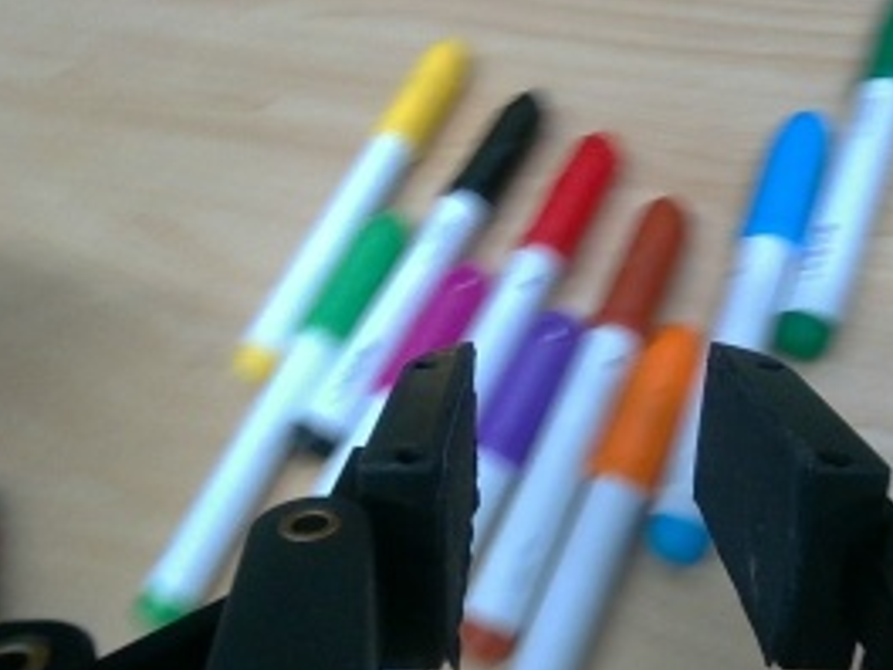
Query: If the image is cropped to the columns between its left edge and the pink-capped marker at pixel (451, 309)'s center, is the blue marker at pixel (769, 241)'s center inside the crop? Return JSON.
Result: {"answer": "no"}
Query: If this image were displayed normally, would the green-capped marker at pixel (847, 201) show up on the right or left half? Return JSON.
Result: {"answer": "right"}
Query: If a scanner bar swept this photo starting at its right side, which would it pass over later, the pink-capped marker at pixel (451, 309) or the green-capped marker at pixel (847, 201)? Return JSON.
Result: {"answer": "the pink-capped marker"}
Query: If the camera pans left, does the blue cap at pixel (783, 197) leave the frame later or earlier than whatever is at the centre right now? Return JSON.
Result: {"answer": "earlier"}
Query: To move the blue marker at pixel (769, 241) away from the middle of the image, do I slide it right or left? Return JSON.
Result: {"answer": "right"}
